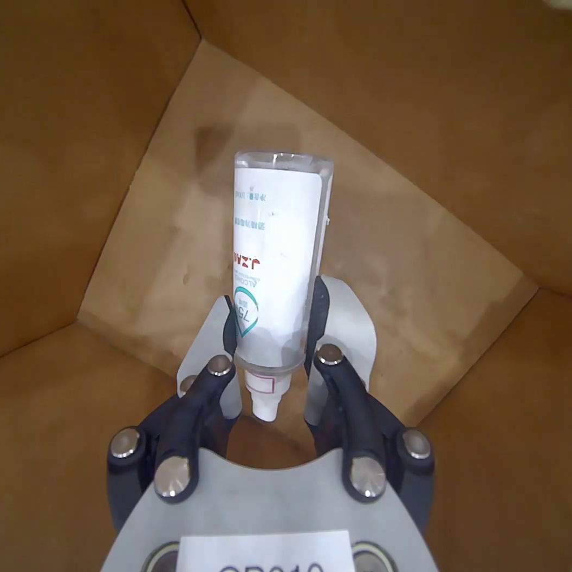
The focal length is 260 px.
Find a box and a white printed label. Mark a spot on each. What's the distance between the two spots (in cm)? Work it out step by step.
Box: pixel (52, 162), depth: about 11.0 cm
White printed label: pixel (276, 228), depth: about 9.3 cm
Offset across the image: about 10.6 cm
Depth offset = 11.0 - 9.3 = 1.7 cm
Distance = sqrt(offset across the image^2 + depth offset^2) = sqrt(10.6^2 + 1.7^2) = 10.7 cm
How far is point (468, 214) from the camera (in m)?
0.165
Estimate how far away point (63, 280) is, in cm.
16.2
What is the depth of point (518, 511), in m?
0.128
